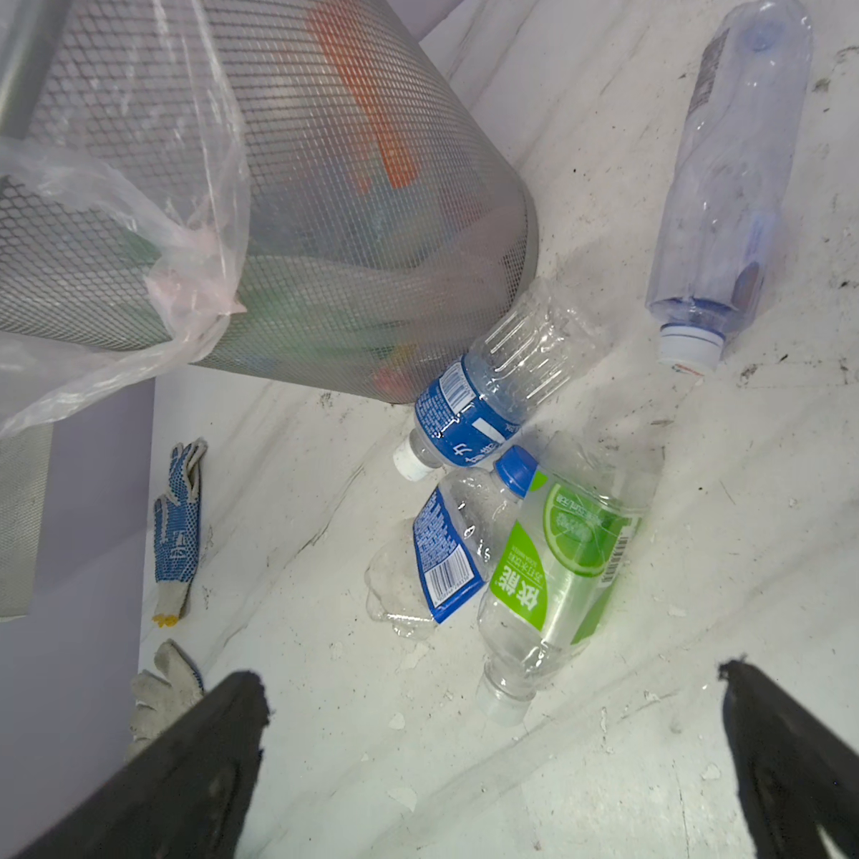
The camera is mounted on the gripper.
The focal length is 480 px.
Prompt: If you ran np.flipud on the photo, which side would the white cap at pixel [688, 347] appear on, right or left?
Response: right

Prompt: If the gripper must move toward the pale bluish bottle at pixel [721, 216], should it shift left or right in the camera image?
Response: right

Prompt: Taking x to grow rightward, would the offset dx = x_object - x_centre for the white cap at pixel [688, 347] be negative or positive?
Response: positive

